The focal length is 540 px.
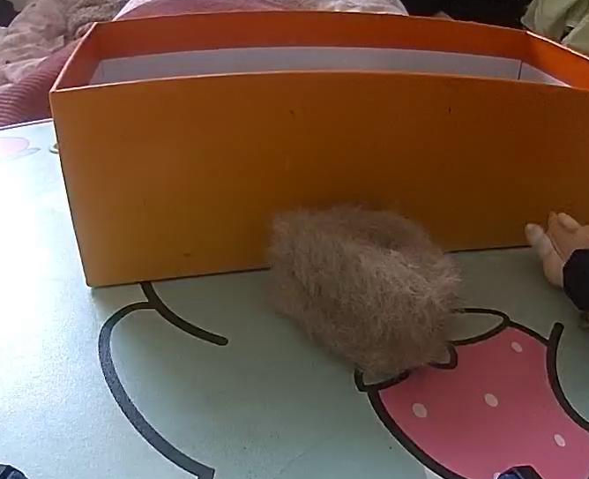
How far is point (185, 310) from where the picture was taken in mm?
162

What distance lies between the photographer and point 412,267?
5.38 inches

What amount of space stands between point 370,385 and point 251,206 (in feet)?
0.210

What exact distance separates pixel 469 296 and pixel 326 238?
62mm

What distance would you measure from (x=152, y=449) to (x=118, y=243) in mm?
69

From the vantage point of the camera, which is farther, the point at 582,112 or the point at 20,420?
the point at 582,112

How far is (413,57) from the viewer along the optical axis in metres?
0.278

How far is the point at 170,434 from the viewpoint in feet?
0.402

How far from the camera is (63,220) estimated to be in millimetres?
207

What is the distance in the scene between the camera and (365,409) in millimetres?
132

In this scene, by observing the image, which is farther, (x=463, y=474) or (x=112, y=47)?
(x=112, y=47)

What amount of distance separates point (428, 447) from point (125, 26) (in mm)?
220

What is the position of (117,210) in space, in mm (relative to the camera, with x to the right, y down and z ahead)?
(-52, -10, 156)

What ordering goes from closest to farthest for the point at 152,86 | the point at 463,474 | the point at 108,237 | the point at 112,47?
the point at 463,474, the point at 152,86, the point at 108,237, the point at 112,47

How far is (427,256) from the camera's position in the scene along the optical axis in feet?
0.469

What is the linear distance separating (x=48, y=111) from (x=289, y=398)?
0.273 meters

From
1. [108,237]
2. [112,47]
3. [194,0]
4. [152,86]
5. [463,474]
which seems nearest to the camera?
[463,474]

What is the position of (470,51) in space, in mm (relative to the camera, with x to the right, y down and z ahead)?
(100, -109, 284)

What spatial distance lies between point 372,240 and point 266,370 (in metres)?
0.045

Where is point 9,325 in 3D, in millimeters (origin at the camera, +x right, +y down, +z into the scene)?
(-90, 25, 152)

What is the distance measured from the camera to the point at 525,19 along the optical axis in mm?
1087

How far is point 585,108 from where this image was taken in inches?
6.70

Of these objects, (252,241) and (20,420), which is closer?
(20,420)
